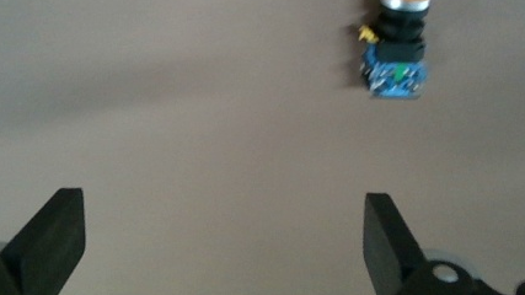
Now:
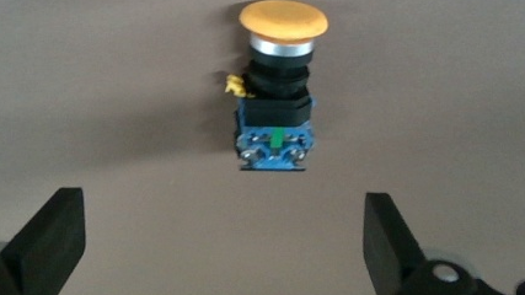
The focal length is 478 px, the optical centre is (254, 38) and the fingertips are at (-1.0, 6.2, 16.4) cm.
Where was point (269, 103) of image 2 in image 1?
[395, 46]
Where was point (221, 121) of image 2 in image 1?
[354, 62]
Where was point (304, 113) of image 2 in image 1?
[420, 54]
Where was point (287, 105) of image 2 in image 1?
[408, 47]
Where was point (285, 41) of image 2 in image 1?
out of view
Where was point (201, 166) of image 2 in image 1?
[336, 97]
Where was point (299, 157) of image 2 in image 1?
[414, 88]
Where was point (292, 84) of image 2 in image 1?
[412, 31]
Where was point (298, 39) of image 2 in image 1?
out of view
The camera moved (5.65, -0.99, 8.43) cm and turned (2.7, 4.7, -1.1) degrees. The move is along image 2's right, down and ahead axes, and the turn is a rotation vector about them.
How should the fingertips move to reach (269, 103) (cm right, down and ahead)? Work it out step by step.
Match in image 1: (395, 46)
Lens distortion: small
With the camera's turn undone = (395, 46) rotated by (-2.7, -4.7, 1.1) degrees = (353, 70)
Shift in x = 353 - 269 = 84 px
Pixels from centre = 353 - 254 = 99 px
Depth = (focal length * move right - pixels from centre * move ahead) / shift = (478 * 5.65 - 99 * 8.43) / 84 = (2700.7 - 834.57) / 84 = 1866.13 / 84 = 22.2 cm
Right of the camera = (x - centre x) * depth / focal length = (269 - 254) * 22.2 / 478 = 0.7 cm
Down from the camera = (y - centre y) * depth / focal length = (103 - 38) * 22.2 / 478 = 3.0 cm
From the fingertips = (right, down, depth) - fingertips = (0.7, 3.0, 22.2) - (-1.0, 6.2, 16.4) = (1.7, -3.2, 5.8) cm
If I closed now, would that point be between the fingertips? no
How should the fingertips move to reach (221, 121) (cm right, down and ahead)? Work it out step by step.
Match in image 1: (354, 62)
Lens distortion: small
With the camera's turn undone = (354, 62) rotated by (-2.7, -4.7, 1.1) degrees = (313, 86)
Shift in x = 313 - 221 = 92 px
Pixels from centre = 313 - 254 = 59 px
Depth = (focal length * move right - pixels from centre * move ahead) / shift = (478 * 5.65 - 59 * 8.43) / 92 = (2700.7 - 497.37) / 92 = 2203.33 / 92 = 23.9 cm
Right of the camera = (x - centre x) * depth / focal length = (221 - 254) * 23.9 / 478 = -1.6 cm
Down from the camera = (y - centre y) * depth / focal length = (121 - 38) * 23.9 / 478 = 4.1 cm
From the fingertips = (right, down, depth) - fingertips = (-1.6, 4.1, 23.9) - (-1.0, 6.2, 16.4) = (-0.6, -2.1, 7.5) cm
If I closed now, would that point be between the fingertips? no
